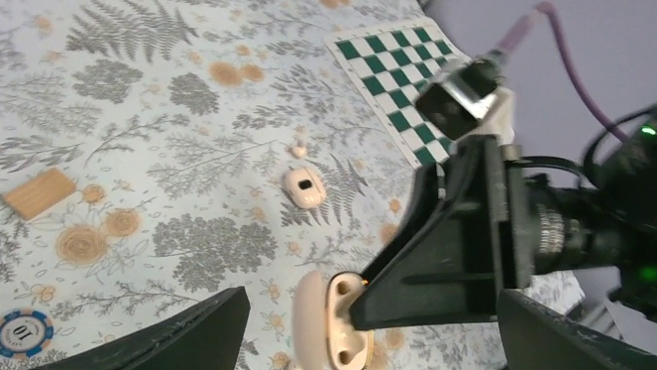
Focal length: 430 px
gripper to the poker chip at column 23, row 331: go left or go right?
Confirmed: left.
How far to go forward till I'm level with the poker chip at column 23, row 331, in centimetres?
8.5 centimetres or so.
